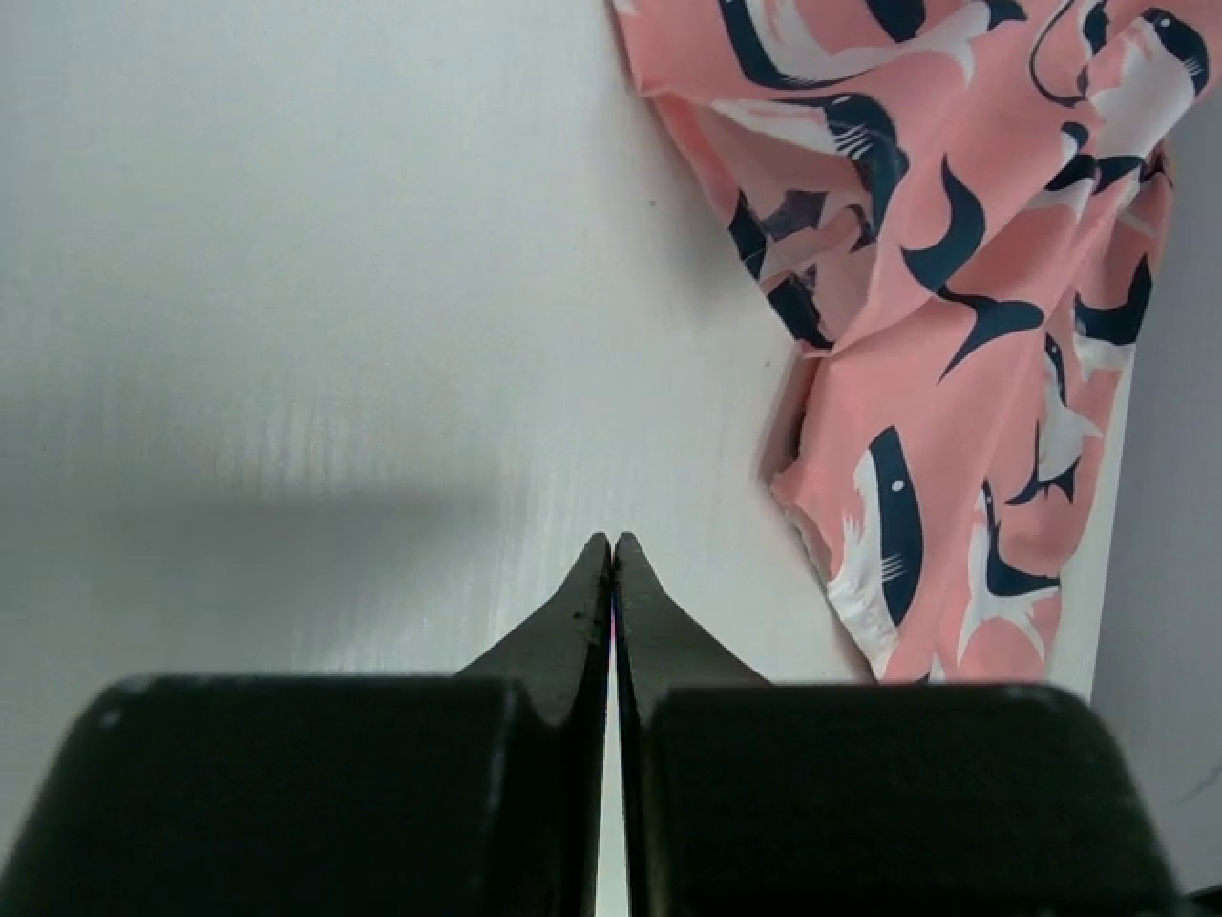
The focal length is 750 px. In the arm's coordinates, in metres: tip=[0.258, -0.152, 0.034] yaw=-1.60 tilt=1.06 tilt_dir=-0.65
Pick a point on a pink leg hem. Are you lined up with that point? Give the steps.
Pink leg hem: at (898, 554)
Going straight down, the gripper lands at: (536, 530)
Error right in the image ≈ 0.165 m
Error up in the image ≈ -0.032 m
Image right, in the arm's axes = (cos(yaw), sin(yaw)) = (cos(-1.60), sin(-1.60)) = (-0.029, -1.000)
Image up, in the arm's axes = (-sin(yaw), cos(yaw)) = (1.000, -0.029)
Move = error right · image right + error up · image up = 0.165 · (-0.029, -1.000) + (-0.032) · (1.000, -0.029) = (-0.037, -0.164) m
Goal = tip + move = (0.258, -0.152) + (-0.037, -0.164) = (0.221, -0.316) m
Distance to move = √((-0.037)² + (-0.164)²) = 0.168 m
Lined up (within 0.02 m)? 0.168 ≥ 0.02, so no
